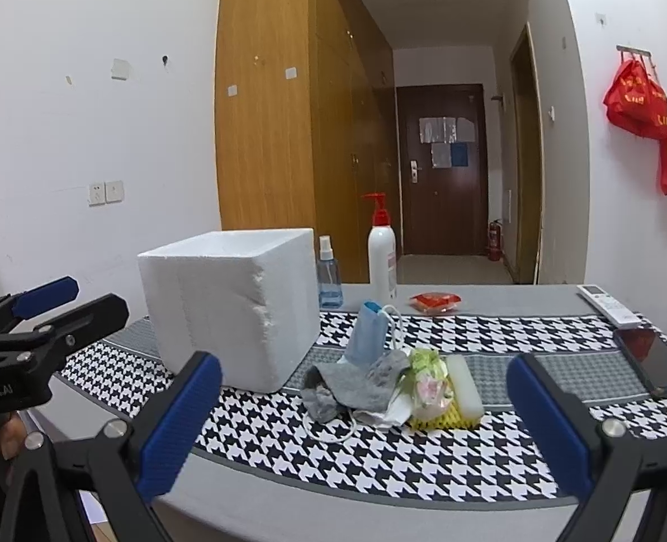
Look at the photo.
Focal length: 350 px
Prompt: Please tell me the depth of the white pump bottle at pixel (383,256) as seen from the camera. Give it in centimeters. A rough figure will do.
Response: 54

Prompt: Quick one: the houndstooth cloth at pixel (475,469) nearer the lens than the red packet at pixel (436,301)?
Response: yes

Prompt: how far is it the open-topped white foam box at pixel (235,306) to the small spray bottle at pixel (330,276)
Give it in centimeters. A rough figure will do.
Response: 29

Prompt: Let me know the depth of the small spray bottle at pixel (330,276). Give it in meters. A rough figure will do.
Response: 0.62

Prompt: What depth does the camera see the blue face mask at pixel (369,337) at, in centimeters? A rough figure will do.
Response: 39

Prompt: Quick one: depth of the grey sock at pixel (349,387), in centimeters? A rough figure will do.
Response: 34

